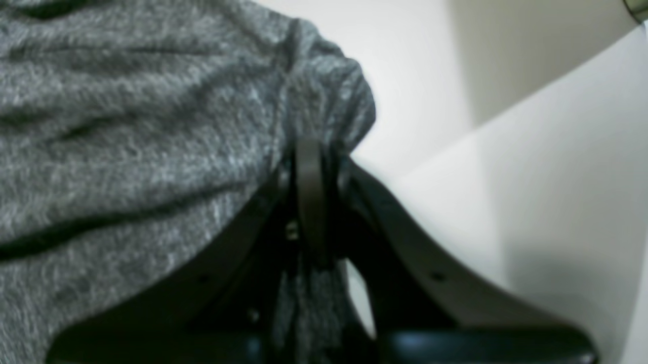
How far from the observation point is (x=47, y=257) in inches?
3.74

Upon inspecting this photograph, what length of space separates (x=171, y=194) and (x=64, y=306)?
1.99 inches

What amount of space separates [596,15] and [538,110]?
83mm

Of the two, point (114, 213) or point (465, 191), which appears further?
point (465, 191)

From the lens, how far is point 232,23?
11.1cm

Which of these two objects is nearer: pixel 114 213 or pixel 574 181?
pixel 114 213

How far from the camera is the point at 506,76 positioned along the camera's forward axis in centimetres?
14.3

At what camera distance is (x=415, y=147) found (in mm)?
128

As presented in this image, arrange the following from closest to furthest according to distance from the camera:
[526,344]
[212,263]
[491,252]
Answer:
[526,344] → [212,263] → [491,252]

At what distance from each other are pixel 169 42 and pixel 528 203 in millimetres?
173

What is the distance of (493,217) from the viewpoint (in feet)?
0.426

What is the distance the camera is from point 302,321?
9.9cm

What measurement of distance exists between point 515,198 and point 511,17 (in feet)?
0.327

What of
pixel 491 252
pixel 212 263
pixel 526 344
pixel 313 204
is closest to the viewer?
pixel 526 344

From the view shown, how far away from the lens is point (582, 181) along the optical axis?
142 mm

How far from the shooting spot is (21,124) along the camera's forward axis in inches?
3.80

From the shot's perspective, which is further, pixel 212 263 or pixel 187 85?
pixel 187 85

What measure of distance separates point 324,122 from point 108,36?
0.284 feet

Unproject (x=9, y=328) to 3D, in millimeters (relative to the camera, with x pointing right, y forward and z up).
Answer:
(-107, 91, -49)

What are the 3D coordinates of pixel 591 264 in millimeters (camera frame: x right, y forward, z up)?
(132, 136, -41)

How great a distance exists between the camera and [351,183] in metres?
0.090

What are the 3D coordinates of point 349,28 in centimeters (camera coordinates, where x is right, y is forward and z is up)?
(1.1, 13.0, 7.2)
